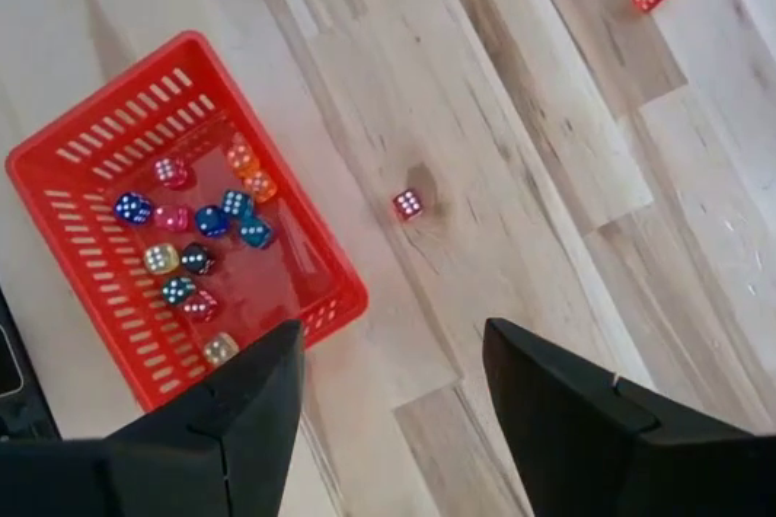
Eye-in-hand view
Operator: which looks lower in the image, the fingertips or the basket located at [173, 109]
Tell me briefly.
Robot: In the image, the fingertips appear lower than the basket located at [173, 109].
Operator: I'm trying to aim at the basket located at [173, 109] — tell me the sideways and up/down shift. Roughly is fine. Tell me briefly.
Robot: Move the gripper 11 cm to the left and 4 cm up.
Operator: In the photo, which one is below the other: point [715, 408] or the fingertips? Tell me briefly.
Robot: In the photo, point [715, 408] is below the fingertips.
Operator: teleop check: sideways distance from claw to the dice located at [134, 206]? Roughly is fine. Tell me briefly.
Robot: 13 cm to the left to line up with the dice located at [134, 206].
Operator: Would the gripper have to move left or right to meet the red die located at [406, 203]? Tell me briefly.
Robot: Right, judging by the image.
